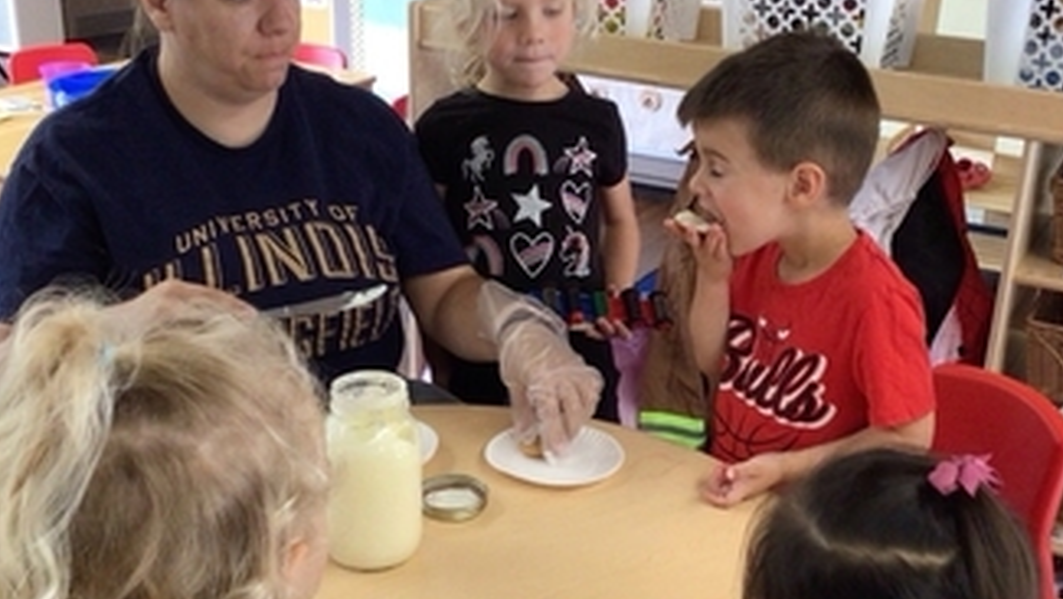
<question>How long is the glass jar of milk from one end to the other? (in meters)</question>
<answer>0.18</answer>
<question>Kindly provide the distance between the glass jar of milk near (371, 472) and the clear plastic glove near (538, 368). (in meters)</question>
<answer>0.32</answer>
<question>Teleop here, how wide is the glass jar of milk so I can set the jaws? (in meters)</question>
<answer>0.08</answer>
